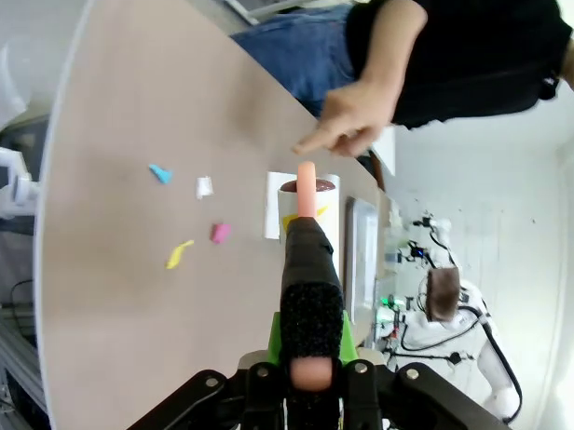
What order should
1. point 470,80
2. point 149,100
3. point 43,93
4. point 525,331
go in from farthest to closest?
point 525,331 > point 43,93 > point 470,80 > point 149,100

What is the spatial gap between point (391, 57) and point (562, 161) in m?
3.655

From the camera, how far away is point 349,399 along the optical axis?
0.083m

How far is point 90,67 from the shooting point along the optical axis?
241 mm

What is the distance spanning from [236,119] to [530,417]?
14.083ft

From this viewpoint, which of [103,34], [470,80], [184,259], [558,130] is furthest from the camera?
[558,130]

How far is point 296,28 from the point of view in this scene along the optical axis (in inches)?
26.99

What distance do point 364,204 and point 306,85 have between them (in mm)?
436

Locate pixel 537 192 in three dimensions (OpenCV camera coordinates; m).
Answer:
(2.705, -0.262, 2.957)

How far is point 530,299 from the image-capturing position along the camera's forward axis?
2866mm

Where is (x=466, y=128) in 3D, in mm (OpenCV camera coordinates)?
(1871, -906, 3122)

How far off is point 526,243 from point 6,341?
3.999 meters

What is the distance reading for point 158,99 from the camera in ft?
1.046

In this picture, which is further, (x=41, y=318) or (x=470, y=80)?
(x=470, y=80)

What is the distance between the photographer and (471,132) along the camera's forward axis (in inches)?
124.82

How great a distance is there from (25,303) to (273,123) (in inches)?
35.25

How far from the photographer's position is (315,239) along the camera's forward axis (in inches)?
5.39

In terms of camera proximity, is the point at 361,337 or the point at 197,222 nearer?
the point at 197,222

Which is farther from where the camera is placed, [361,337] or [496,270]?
[496,270]

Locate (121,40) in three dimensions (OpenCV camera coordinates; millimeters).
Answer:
(-157, -168, 267)

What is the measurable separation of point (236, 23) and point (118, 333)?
192.6 centimetres

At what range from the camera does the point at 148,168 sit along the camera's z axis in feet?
1.019

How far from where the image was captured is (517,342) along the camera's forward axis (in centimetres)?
287.1
